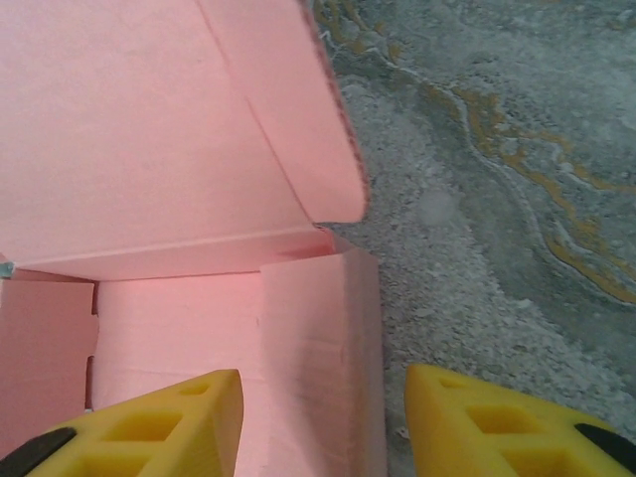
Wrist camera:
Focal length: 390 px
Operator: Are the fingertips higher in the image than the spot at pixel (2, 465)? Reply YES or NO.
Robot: YES
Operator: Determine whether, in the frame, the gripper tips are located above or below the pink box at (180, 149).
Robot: below
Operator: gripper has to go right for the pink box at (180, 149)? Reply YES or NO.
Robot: NO
